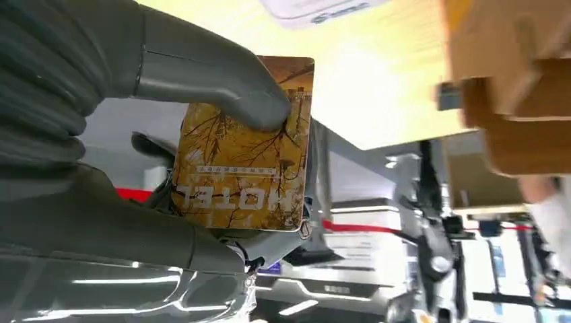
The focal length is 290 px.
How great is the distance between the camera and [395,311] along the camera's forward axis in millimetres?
5084

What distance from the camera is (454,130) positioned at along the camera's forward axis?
47.7 centimetres

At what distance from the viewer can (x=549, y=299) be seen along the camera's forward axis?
3.186 meters

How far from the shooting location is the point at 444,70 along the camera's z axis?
299mm
